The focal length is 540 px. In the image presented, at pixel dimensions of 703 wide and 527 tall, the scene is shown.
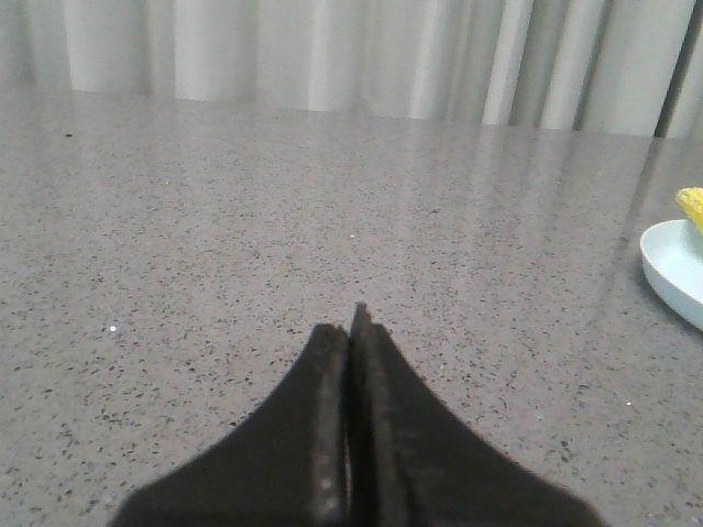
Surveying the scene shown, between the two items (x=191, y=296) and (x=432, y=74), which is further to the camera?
(x=432, y=74)

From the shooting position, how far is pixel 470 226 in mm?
399

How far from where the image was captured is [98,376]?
223 mm

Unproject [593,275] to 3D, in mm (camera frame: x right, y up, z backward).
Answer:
(153, -7, -344)

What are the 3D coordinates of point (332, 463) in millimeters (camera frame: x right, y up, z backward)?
(-2, -25, -69)

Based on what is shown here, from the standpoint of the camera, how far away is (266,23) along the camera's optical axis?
2.255ft

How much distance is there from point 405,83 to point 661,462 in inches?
23.77

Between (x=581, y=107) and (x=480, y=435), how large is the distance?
2.199ft

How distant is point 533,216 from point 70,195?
1.143 ft

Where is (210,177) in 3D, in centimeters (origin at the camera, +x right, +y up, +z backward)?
(-11.7, 7.1, -44.7)

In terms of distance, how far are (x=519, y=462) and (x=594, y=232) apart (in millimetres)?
259

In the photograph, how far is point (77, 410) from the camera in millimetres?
206

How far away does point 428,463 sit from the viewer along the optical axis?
0.227 feet

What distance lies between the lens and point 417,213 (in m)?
0.413

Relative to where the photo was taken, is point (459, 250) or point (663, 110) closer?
point (459, 250)

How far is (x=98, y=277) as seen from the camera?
291 mm

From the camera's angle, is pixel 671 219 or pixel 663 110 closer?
pixel 671 219

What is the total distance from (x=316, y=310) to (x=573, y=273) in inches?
6.81

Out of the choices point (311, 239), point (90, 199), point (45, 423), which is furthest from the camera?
point (90, 199)

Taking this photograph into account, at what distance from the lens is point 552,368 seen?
0.255 metres

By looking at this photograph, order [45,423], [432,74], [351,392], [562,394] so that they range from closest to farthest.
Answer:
[351,392] → [45,423] → [562,394] → [432,74]

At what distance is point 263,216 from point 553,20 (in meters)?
0.532

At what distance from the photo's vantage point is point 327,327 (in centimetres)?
11.7
